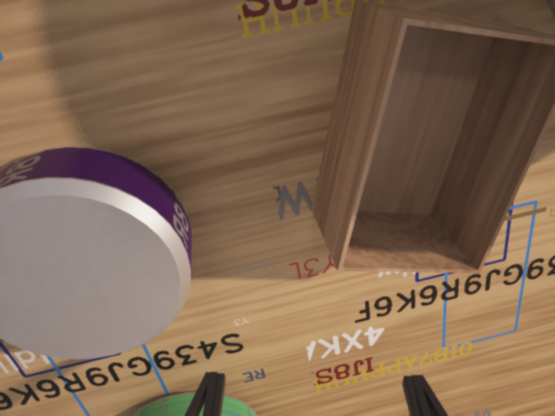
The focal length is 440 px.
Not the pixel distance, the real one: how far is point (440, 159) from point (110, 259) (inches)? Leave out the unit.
5.7
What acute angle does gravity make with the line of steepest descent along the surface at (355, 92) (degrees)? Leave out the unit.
0
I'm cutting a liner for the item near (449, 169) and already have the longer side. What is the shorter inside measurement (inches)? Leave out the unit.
2.3
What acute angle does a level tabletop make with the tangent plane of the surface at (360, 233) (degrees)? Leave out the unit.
90
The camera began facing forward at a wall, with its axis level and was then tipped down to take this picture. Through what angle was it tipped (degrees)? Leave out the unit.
58
